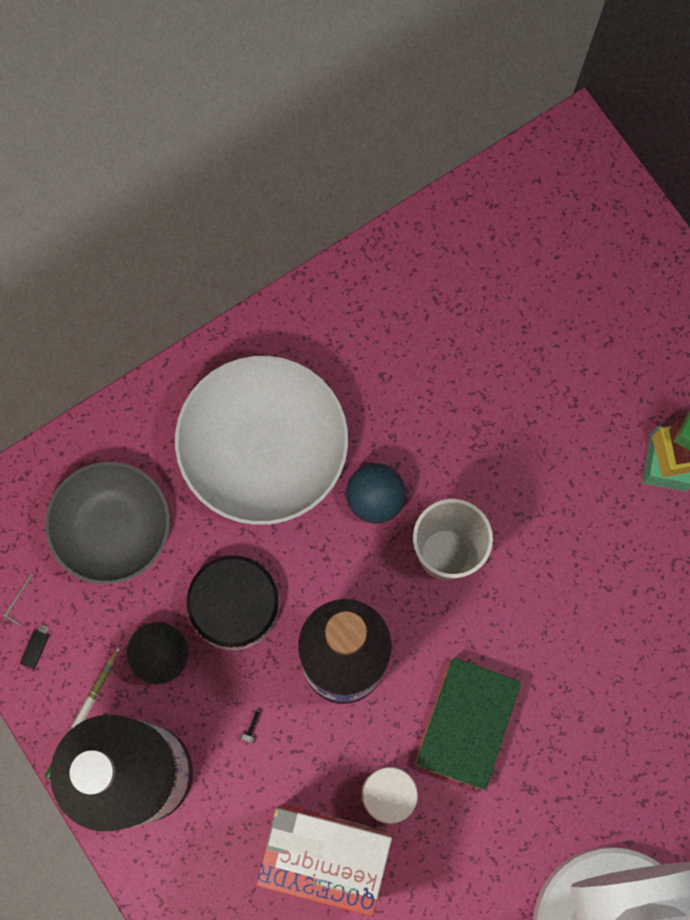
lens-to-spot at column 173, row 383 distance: 1.45 m
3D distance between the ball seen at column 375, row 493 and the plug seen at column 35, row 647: 0.35 m
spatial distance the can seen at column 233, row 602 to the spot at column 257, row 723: 0.12 m
